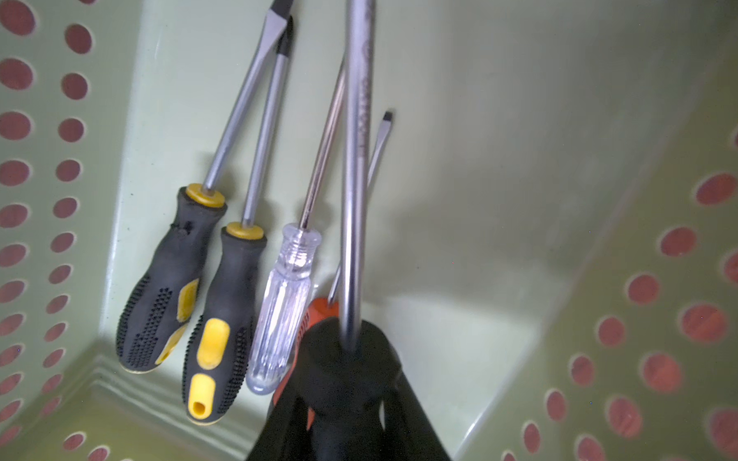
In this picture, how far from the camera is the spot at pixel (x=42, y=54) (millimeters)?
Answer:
82 millimeters
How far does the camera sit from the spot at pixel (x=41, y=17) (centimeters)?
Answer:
7.9 centimeters
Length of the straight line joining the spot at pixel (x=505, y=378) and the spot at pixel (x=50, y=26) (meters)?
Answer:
0.208 meters
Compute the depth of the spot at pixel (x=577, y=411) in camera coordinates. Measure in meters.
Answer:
0.092 meters
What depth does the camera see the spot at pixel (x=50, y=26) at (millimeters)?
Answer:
82 millimeters
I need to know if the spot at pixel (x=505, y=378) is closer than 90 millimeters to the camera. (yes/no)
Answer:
no
